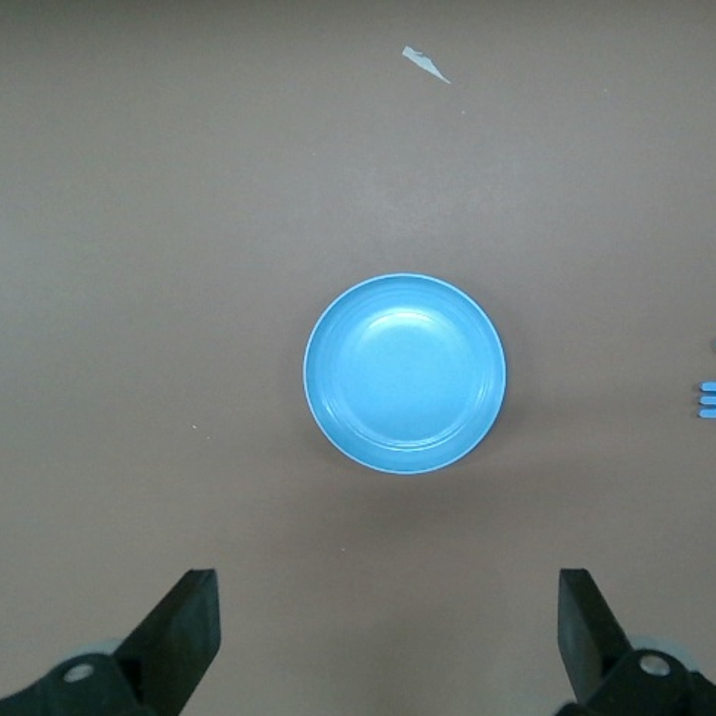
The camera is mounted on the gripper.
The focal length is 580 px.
Quick one: depth of the blue plate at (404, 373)? Give it in mm. No need to be exact. Don't use digits.
Answer:
Five hundred seventy-six millimetres.
Is the blue plate on the gripper's line, within 10 millimetres?
Answer:
Nope.
